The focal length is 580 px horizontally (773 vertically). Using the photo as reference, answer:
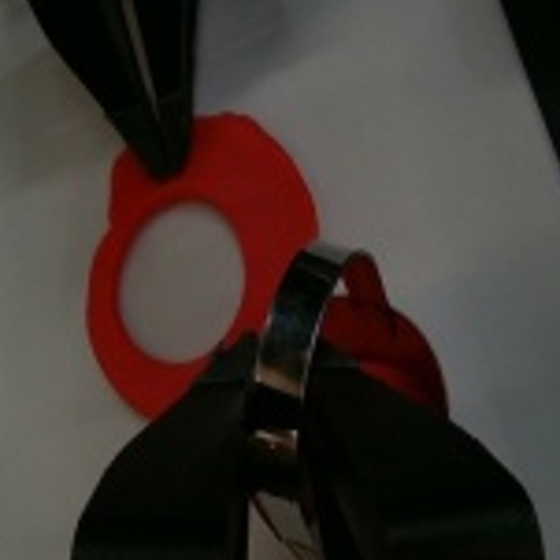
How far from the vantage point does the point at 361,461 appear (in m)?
0.09

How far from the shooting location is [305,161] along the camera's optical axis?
0.684ft

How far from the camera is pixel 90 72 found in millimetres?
201

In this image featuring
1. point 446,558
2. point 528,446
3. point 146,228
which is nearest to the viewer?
point 446,558

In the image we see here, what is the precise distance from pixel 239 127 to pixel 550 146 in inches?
4.10

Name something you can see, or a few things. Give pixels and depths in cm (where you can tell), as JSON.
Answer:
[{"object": "round metal cutter", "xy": [294, 324], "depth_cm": 10.4}, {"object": "ring", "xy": [231, 331]}]

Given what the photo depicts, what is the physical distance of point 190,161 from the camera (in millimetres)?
214

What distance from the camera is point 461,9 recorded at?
0.21 meters

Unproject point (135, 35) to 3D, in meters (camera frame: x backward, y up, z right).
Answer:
(-0.204, 0.066, -0.052)

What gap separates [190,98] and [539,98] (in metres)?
0.12

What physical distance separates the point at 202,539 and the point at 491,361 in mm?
135

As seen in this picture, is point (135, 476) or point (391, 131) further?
point (391, 131)

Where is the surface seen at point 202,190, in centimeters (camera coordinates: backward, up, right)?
(-21.1, 2.4, -2.9)

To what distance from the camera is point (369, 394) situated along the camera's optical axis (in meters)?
0.10

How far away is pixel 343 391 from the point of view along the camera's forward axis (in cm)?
10.6

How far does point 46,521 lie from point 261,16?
0.530ft

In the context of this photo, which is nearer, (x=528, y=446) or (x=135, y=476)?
(x=135, y=476)

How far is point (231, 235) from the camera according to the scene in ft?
0.68
